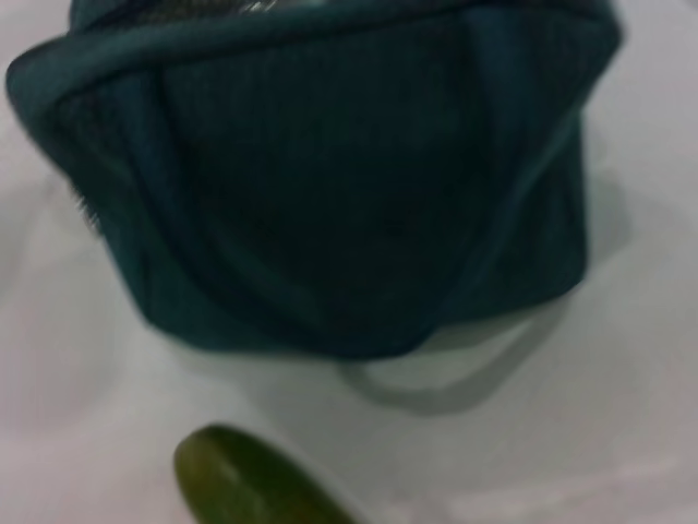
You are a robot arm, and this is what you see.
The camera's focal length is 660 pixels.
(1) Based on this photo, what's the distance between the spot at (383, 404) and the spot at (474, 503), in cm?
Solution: about 5.3 cm
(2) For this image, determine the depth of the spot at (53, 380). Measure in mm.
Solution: about 335 mm
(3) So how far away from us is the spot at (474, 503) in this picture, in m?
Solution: about 0.256 m
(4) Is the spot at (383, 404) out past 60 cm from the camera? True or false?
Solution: false
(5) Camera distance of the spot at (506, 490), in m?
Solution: about 0.256 m
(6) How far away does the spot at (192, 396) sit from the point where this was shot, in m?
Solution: about 0.310 m
